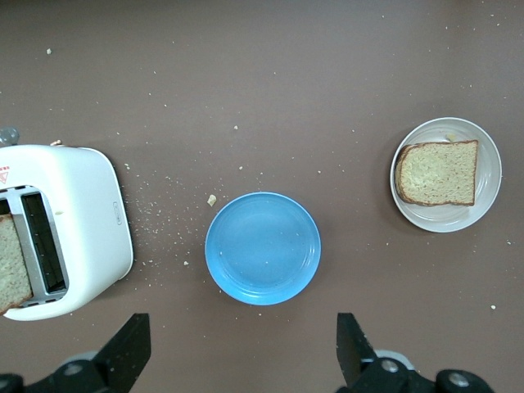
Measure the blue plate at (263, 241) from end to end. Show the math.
Physical span ~ 19.7 cm
Edges: (205, 248), (320, 248)
Span in pixels = 320 - 205 = 115 px
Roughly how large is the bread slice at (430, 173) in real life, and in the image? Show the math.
Physical span ~ 14.1 cm
Edges: (395, 173), (475, 173)
Span in pixels = 475 - 395 = 80 px
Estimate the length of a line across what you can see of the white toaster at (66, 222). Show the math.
Physical span ~ 21.8 cm
Edges: (63, 146), (70, 312)
Span in pixels = sqrt((70 - 63)**2 + (312 - 146)**2) = 166 px
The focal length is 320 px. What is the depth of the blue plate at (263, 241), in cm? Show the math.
Depth = focal length * physical span / span in pixels = 320 * 19.7 / 115 = 54.8 cm
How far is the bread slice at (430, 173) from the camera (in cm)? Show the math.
Depth = focal length * physical span / span in pixels = 320 * 14.1 / 80 = 56.4 cm
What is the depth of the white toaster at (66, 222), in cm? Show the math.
Depth = focal length * physical span / span in pixels = 320 * 21.8 / 166 = 42.0 cm
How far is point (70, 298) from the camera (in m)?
0.395
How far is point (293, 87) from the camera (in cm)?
54.0
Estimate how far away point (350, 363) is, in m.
0.123
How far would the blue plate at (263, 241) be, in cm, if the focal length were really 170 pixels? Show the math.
Depth = focal length * physical span / span in pixels = 170 * 19.7 / 115 = 29.1 cm
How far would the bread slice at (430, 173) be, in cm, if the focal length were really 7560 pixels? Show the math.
Depth = focal length * physical span / span in pixels = 7560 * 14.1 / 80 = 1332.5 cm
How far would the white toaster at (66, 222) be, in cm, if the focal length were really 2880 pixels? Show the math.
Depth = focal length * physical span / span in pixels = 2880 * 21.8 / 166 = 378.2 cm
